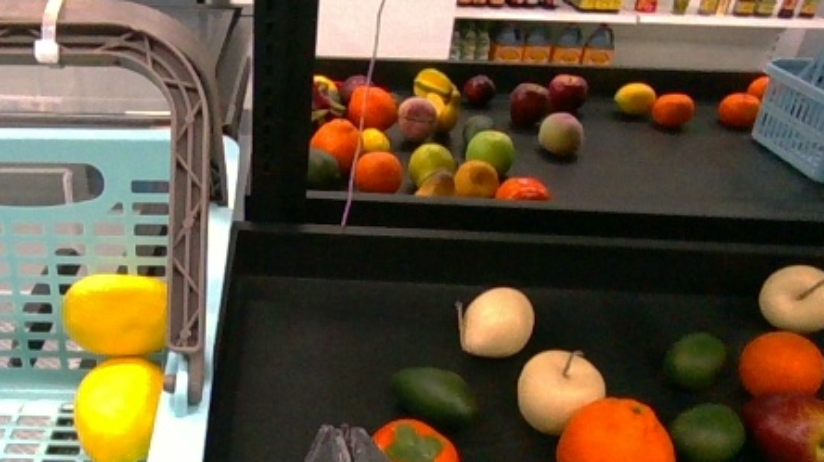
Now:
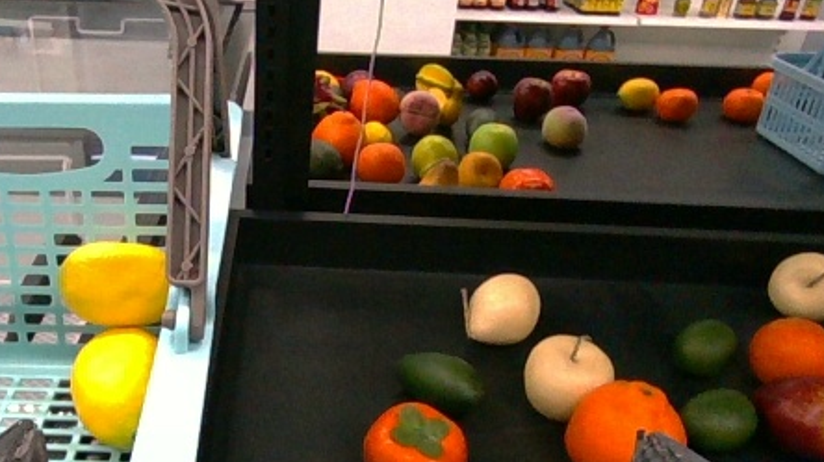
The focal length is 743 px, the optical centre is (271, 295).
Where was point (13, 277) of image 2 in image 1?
[16, 301]
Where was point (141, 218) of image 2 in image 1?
[141, 249]
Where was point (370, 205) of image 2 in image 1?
[367, 216]
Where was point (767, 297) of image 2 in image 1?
[757, 309]
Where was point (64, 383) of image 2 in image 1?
[66, 409]
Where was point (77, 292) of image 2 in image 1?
[79, 324]
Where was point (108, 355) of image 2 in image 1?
[110, 386]
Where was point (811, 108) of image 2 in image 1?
[806, 115]
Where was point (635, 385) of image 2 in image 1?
[625, 402]
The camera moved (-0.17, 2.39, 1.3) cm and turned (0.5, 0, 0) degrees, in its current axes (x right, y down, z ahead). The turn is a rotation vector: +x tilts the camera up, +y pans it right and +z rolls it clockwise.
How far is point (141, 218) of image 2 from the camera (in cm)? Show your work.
Match in image 1: (141, 249)
Lens distortion: small
With the camera's turn undone = (141, 249) rotated by (-0.5, 0, 0) degrees = (141, 256)
Disparity in y = 256 − 218 = 38 px
Pixels from centre = 256 − 295 = -39 px
Depth = (focal length × move down − pixels from centre × move ahead) ÷ disparity = (743 × 2.39 − (-39) × 1.3) ÷ 38 = (1775.77 − (-50.7)) ÷ 38 = 1826.47 ÷ 38 = 48.1 cm
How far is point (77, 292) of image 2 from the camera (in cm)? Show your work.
Match in image 1: (79, 324)
Lens distortion: small
With the camera's turn undone = (79, 324) rotated by (-0.5, 0, 0) degrees = (79, 330)
Disparity in y = 330 − 292 = 38 px
Pixels from centre = 330 − 295 = 35 px
Depth = (focal length × move down − pixels from centre × move ahead) ÷ disparity = (743 × 2.39 − 35 × 1.3) ÷ 38 = (1775.77 − 45.5) ÷ 38 = 1730.27 ÷ 38 = 45.5 cm
